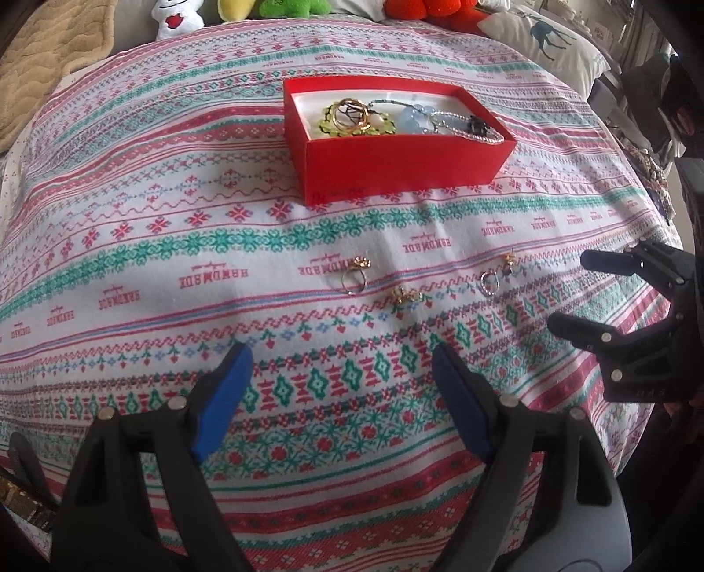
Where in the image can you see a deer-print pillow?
(546, 37)

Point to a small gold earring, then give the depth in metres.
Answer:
(510, 260), 0.181 metres

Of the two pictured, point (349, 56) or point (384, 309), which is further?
point (349, 56)

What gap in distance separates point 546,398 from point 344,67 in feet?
1.353

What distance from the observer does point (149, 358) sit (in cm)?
12.1

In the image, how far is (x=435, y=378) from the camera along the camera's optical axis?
10.7 centimetres

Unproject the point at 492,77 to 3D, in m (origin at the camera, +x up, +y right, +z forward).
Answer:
(0.368, 0.280, 0.337)

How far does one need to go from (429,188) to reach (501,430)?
192 millimetres

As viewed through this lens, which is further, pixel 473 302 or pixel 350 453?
pixel 473 302

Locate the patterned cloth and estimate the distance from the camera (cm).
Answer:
[131,229], 14.1 cm

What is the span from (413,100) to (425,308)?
7.31 inches

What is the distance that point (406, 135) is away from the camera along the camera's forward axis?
149 millimetres

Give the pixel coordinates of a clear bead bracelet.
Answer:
[475, 131]

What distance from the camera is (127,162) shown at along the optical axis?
0.170 m

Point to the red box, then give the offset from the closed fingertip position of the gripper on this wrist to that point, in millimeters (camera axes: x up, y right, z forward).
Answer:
(396,162), offset (113, 38, 40)

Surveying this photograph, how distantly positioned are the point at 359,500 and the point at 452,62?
22.49 inches

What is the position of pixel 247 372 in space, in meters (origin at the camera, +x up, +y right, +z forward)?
(-0.042, -0.041, 0.108)

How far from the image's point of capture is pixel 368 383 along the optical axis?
0.133 metres

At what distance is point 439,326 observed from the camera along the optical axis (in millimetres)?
152

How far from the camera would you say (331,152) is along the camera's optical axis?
0.485 ft

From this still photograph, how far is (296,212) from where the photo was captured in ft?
0.591

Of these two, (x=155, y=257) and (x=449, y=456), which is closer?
(x=449, y=456)
